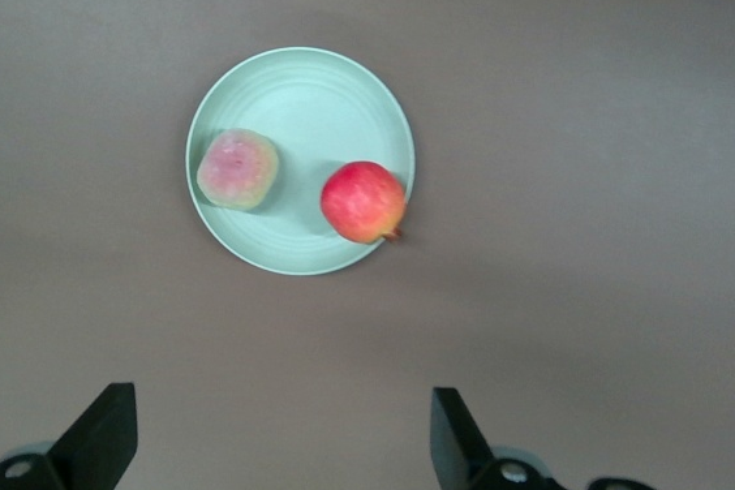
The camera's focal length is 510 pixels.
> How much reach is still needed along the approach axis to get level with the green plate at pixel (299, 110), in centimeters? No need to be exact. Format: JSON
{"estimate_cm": 37}
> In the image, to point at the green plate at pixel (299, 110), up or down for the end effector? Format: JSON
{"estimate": "up"}
